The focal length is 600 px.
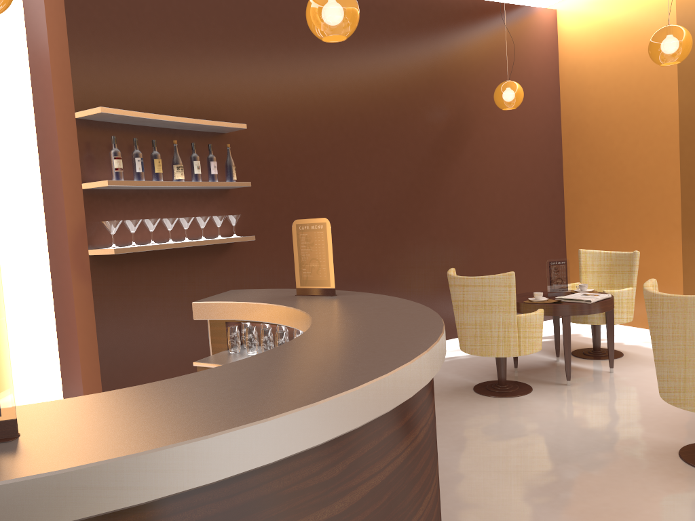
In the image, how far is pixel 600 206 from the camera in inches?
270

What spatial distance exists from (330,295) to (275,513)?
1886 mm

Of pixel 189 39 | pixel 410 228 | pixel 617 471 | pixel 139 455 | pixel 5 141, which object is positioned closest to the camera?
pixel 139 455

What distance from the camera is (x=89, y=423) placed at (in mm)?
1317

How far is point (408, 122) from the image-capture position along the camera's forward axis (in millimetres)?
6199

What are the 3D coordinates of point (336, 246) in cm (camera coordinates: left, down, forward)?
(10, -13, 569)

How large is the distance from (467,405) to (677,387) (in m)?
1.68

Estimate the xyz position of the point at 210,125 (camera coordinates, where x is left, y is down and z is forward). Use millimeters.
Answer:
(1003, -988, 4393)

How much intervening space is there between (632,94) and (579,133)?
784 millimetres

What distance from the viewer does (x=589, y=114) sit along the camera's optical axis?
6.87 metres

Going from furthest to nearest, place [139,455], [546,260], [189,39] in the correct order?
[546,260], [189,39], [139,455]

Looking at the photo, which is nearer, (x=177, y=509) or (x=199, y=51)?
(x=177, y=509)

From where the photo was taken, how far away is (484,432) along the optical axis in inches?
160

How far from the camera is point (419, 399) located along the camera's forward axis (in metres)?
1.88

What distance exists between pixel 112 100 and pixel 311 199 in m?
1.99

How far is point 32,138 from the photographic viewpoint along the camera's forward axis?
437 cm

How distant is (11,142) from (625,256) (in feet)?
17.8

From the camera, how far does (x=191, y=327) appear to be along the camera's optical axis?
14.9ft

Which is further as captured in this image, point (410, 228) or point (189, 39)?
point (410, 228)

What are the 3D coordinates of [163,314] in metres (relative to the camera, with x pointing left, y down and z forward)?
(1.33, 0.39, 4.35)

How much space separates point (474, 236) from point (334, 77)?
2363 mm

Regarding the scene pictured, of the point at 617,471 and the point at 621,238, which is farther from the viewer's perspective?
the point at 621,238

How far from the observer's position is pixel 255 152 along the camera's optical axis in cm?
505
